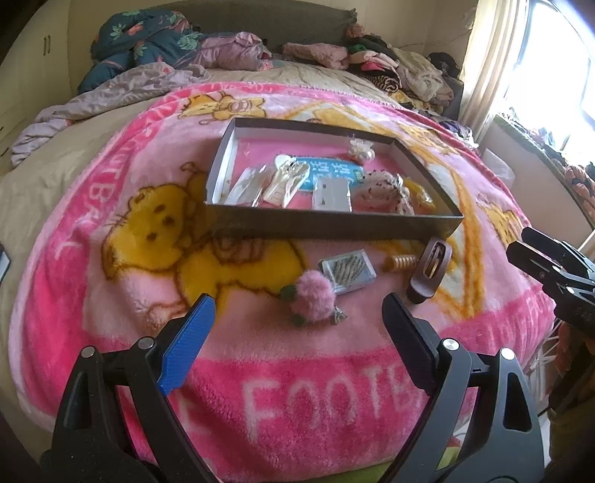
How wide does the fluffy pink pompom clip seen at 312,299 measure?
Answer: Approximately 3.5 cm.
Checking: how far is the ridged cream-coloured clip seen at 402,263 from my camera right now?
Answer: Approximately 21.5 cm.
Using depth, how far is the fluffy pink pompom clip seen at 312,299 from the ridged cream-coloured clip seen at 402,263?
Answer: Approximately 11.0 cm.
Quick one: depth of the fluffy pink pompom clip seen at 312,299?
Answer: Approximately 16.2 cm.
